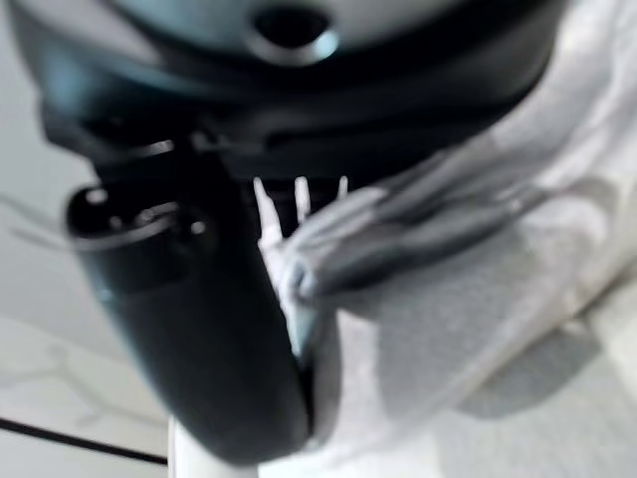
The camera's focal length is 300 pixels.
how far apart pixel (222, 90) and pixel (271, 325)
(in mm) -> From pixel (222, 90) to pixel (271, 325) it is 52 mm.
How far away from the viewer does pixel (228, 119) sit (mm)? -> From the lens, pixel (228, 119) is about 55 mm away.
Along the viewing direction, how far away is pixel (271, 325) (mm)? -> Along the camera's viewing axis, pixel (271, 325) is 75 mm out.
Which one is farther, camera-wise: pixel (222, 90) or pixel (508, 233)? -> Of the pair pixel (222, 90) and pixel (508, 233), the one farther out is pixel (508, 233).
